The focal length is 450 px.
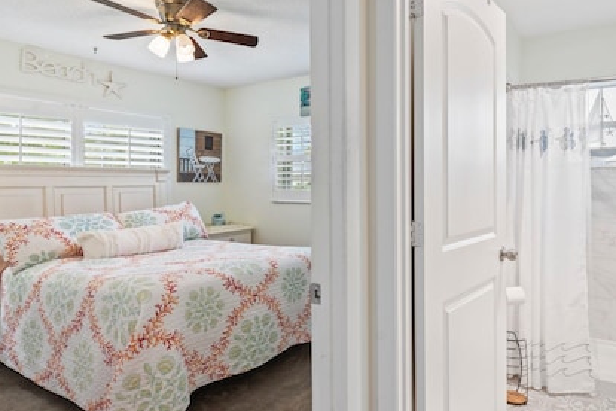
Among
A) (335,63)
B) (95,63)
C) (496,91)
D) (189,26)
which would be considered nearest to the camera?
(335,63)

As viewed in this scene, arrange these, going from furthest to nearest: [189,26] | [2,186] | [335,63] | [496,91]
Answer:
[2,186]
[189,26]
[496,91]
[335,63]

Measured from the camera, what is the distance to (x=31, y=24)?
324cm

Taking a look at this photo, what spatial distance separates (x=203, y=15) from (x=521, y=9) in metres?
1.88

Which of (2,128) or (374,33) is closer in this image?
(374,33)

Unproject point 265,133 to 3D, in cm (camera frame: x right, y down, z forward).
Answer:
(-46, -82, 507)

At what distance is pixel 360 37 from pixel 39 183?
3.32 meters

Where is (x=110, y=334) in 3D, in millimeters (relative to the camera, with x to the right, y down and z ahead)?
(-918, 602, 2252)

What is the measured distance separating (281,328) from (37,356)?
134 centimetres

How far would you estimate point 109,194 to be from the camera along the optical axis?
4176mm

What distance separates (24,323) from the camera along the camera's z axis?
9.04ft

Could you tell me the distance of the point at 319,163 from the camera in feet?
4.27

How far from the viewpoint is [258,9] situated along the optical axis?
2.90 meters

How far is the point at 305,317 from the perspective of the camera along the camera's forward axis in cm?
315

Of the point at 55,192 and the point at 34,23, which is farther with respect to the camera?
the point at 55,192

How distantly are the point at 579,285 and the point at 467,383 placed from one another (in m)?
1.29

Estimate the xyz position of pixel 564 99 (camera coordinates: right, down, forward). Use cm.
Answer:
(151, -62, 245)

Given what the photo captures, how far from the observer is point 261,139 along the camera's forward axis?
201 inches

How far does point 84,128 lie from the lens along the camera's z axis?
413cm

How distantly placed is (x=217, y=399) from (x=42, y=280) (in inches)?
47.7

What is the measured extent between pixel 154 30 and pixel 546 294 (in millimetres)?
2856

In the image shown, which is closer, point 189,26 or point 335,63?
point 335,63

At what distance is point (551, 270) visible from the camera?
8.28 ft
